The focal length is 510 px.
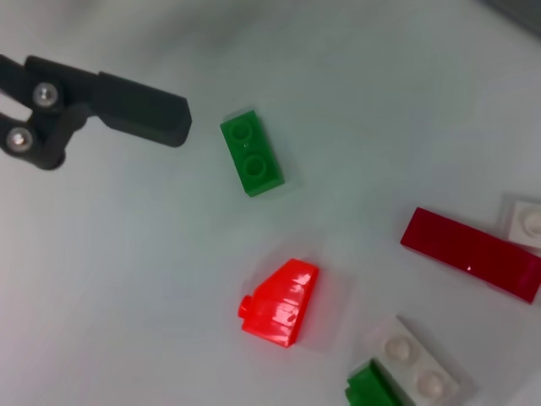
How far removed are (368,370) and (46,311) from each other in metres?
0.136

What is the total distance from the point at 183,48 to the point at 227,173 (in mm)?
61

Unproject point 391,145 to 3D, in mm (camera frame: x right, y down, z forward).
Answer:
(46, -24, 203)

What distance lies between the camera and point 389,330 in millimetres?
193

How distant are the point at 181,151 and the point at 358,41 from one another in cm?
8.7

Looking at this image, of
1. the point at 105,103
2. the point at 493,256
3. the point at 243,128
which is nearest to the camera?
the point at 105,103

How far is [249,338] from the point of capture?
0.664ft

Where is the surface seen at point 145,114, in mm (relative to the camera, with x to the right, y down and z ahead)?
(-32, -22, 128)

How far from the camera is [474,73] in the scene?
20.1cm

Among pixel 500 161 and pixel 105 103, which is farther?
pixel 500 161

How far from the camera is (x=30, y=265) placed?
0.225 m

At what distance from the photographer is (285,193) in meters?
0.209

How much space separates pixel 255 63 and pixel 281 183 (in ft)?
0.178

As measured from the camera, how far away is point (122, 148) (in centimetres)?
22.5

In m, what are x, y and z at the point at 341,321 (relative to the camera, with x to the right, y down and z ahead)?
(0.025, 0.045, 0.197)

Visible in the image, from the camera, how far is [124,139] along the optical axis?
0.225 m

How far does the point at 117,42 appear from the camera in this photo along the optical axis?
0.765 feet

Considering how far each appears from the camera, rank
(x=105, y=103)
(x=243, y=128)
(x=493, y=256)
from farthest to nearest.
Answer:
(x=243, y=128) > (x=493, y=256) > (x=105, y=103)

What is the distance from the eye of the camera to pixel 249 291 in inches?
8.08

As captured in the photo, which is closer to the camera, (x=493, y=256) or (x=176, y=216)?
(x=493, y=256)

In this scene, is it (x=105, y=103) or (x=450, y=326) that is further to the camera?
(x=450, y=326)

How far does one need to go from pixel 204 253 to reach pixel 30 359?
0.087m
